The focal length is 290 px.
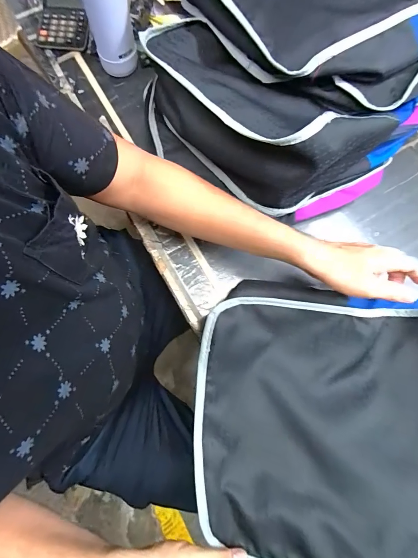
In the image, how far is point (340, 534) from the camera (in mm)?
359

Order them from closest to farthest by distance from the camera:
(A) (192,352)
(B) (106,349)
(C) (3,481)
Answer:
(C) (3,481), (B) (106,349), (A) (192,352)

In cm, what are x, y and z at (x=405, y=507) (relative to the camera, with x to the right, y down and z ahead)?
(21.4, 24.8, 36.6)

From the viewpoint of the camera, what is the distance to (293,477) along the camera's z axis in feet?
1.272

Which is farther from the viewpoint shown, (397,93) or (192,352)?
(192,352)

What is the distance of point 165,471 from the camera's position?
0.565 m

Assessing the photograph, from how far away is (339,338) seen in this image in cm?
42.5

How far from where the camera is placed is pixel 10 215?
0.705 feet

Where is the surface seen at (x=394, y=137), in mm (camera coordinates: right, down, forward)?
(305, -239, 491)

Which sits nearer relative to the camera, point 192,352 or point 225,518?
point 225,518

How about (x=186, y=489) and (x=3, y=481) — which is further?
(x=186, y=489)

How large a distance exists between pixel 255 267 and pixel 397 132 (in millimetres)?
314

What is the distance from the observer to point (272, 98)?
0.385 meters

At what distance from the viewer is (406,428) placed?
401 millimetres

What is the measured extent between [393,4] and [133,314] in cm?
57.0

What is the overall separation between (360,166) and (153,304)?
41.8 centimetres

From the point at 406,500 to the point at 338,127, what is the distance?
430 mm

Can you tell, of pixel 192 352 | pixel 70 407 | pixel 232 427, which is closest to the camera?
pixel 70 407

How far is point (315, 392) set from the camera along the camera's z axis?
1.384 feet

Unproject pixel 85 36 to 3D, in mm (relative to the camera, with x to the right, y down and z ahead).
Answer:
(-263, -517, 556)

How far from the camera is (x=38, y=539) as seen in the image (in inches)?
13.63

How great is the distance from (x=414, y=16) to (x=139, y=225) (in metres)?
0.488

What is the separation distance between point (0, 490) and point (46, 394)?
0.076 meters
